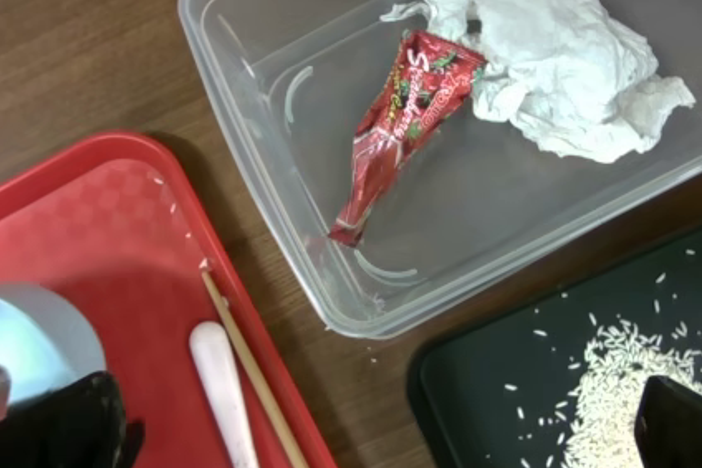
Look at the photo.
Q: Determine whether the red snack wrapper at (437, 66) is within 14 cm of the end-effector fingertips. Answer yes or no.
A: No
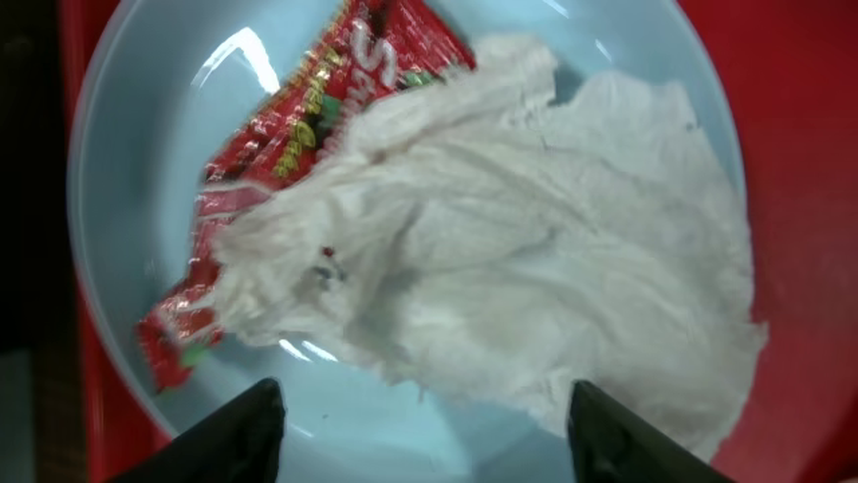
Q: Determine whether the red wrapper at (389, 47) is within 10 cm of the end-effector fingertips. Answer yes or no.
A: Yes
